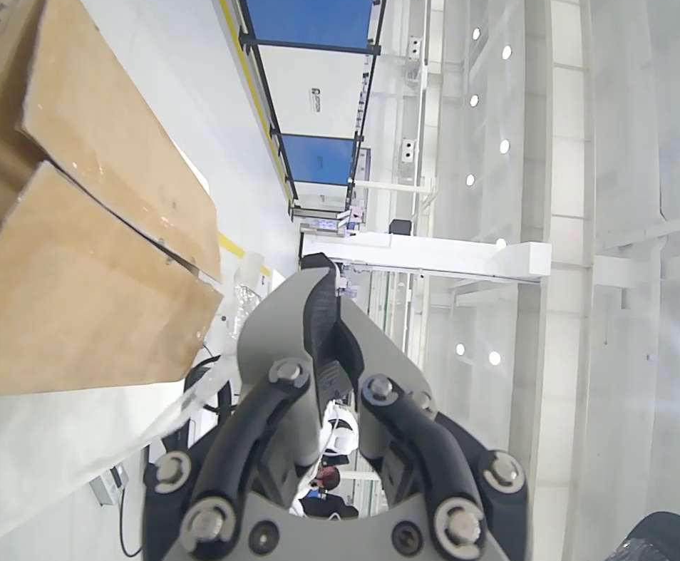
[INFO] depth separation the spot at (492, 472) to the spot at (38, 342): 12 centimeters
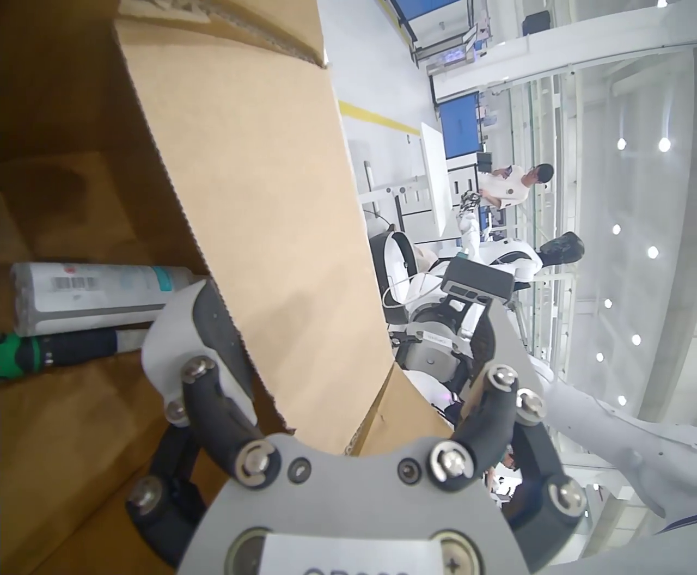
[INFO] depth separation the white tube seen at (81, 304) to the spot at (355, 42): 209 centimeters
